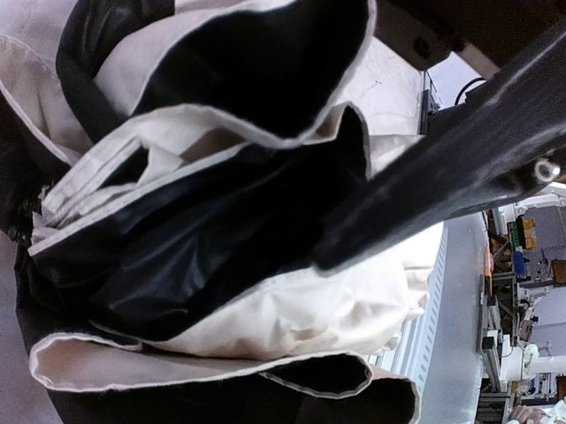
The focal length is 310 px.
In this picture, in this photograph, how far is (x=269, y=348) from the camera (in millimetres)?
82

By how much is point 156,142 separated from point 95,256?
0.035m

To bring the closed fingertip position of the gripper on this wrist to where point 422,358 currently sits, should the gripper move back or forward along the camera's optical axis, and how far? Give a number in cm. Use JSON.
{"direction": "forward", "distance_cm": 17.4}

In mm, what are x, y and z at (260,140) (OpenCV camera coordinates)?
(-6, -19, 79)

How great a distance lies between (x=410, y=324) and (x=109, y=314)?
253mm

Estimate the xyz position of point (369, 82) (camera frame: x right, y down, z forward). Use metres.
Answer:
(0.086, -0.131, 0.288)

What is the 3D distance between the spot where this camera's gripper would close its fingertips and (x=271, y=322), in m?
0.026

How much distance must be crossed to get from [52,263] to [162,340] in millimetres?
39

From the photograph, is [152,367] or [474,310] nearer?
[152,367]

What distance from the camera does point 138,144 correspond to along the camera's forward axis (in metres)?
0.074

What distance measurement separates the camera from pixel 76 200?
0.238 feet

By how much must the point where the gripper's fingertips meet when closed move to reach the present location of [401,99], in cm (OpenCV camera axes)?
(14.9, -19.5, 26.7)

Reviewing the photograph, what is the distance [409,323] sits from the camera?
0.252 meters

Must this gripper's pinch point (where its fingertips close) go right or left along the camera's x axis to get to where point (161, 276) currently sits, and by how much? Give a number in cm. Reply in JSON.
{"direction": "left", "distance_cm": 3.2}

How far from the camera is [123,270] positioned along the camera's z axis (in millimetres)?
71

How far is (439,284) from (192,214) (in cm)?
33.8

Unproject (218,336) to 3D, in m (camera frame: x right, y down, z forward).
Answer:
(-0.017, 0.033, 0.078)

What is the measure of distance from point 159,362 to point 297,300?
0.041 meters

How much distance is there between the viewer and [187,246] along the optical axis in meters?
0.077

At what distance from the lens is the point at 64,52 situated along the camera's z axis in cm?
7.9

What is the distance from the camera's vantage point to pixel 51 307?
0.077 m

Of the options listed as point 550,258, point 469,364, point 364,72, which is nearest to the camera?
point 364,72

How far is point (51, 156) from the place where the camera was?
8.3cm

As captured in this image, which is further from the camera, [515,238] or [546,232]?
[515,238]

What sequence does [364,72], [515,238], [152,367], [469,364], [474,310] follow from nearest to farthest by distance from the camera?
[152,367] → [364,72] → [469,364] → [474,310] → [515,238]

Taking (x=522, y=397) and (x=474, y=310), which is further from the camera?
(x=522, y=397)

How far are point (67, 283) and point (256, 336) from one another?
5.8 cm
